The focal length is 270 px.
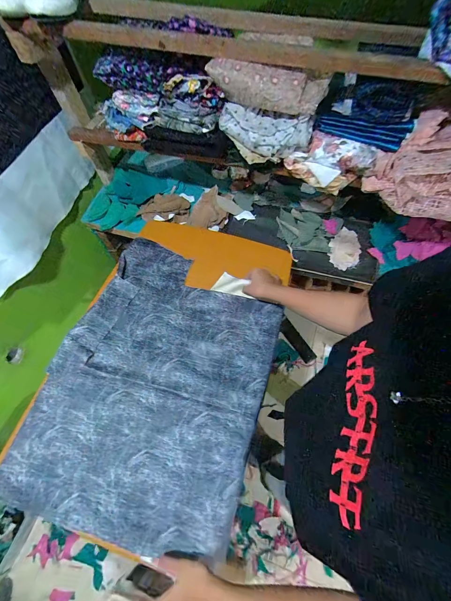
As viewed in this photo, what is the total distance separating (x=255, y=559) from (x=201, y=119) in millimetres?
1433

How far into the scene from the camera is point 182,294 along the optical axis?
71.6 cm

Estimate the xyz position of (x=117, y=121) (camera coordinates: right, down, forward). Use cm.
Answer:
(-29.4, -48.7, 72.4)

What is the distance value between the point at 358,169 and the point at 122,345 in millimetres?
701

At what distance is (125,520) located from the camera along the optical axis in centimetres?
48.6

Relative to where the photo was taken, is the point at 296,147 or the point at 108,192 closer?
the point at 296,147

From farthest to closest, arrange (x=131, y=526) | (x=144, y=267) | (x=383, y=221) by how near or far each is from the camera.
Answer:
(x=383, y=221) → (x=144, y=267) → (x=131, y=526)

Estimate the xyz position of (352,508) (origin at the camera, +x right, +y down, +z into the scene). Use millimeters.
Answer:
(99, 162, 207)

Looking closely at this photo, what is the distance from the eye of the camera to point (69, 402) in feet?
1.947

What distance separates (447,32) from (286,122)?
0.275m

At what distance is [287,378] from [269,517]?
0.551 meters

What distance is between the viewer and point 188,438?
0.545 m

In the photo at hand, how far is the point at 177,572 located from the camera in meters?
0.393

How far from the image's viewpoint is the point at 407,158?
1.839 feet

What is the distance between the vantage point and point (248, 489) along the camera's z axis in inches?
43.11

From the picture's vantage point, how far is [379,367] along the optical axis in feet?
1.235

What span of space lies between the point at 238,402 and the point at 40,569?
111.6 centimetres

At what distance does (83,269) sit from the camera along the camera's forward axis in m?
1.132

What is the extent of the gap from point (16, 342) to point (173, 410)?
733mm

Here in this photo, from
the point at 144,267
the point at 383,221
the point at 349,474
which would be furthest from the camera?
the point at 383,221

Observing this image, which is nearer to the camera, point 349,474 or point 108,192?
point 349,474

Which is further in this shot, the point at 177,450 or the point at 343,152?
the point at 343,152

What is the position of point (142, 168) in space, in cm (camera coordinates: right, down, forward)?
(-33.0, -52.6, 106.1)
